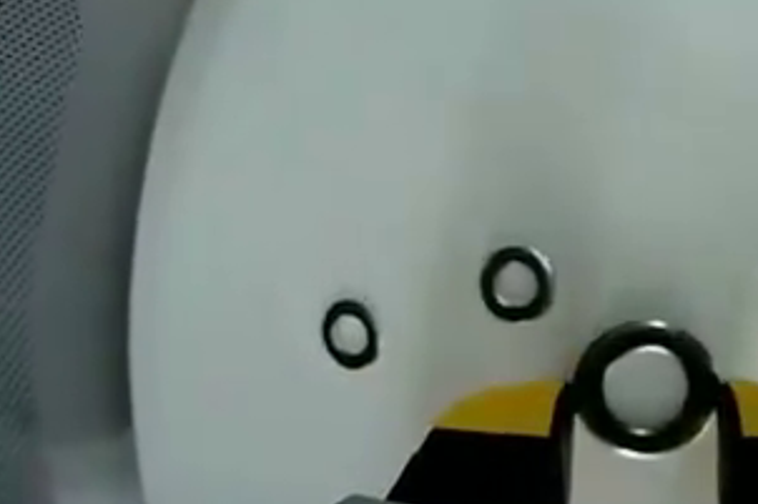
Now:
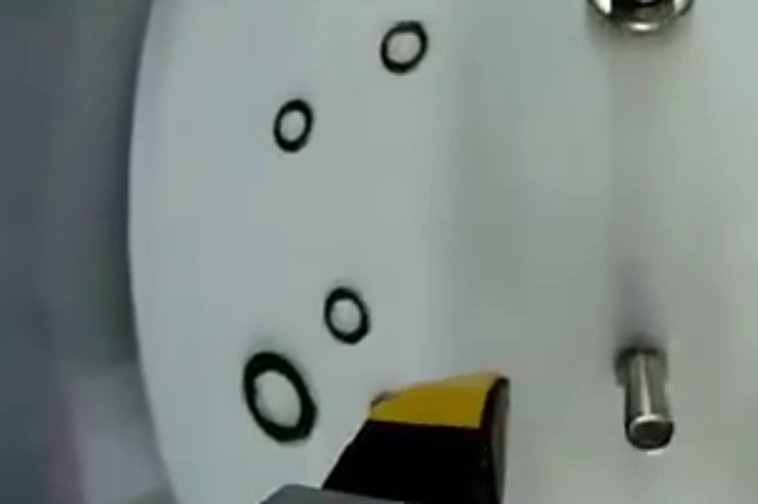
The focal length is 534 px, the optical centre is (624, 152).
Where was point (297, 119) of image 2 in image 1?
[356, 324]
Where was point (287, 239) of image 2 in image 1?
[335, 457]
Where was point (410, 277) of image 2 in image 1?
out of view
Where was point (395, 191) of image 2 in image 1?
hidden
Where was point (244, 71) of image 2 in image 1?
[284, 224]
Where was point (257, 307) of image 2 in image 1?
out of view
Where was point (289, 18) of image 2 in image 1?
[352, 174]
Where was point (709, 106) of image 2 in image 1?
out of view
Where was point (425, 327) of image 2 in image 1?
out of view
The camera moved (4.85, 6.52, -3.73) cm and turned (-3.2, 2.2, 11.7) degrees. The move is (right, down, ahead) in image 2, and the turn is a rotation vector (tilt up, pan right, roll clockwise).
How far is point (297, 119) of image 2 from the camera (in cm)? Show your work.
In image 1: (356, 324)
Lens distortion: too large to triangulate
Depth by eye: about 16.3 cm
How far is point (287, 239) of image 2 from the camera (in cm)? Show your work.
In image 1: (335, 457)
Lens distortion: too large to triangulate
Depth by eye: about 15.6 cm
